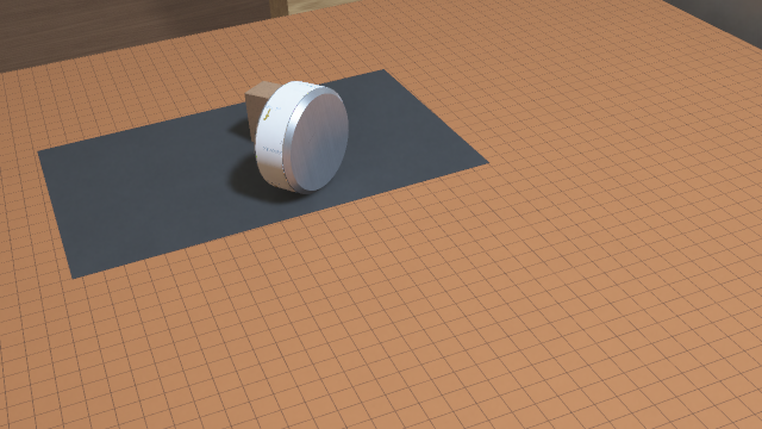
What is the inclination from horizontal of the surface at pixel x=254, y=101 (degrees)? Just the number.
89
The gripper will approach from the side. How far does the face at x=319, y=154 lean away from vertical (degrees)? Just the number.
0
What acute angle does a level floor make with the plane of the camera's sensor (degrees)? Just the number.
58
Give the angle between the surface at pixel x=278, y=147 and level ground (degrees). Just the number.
72
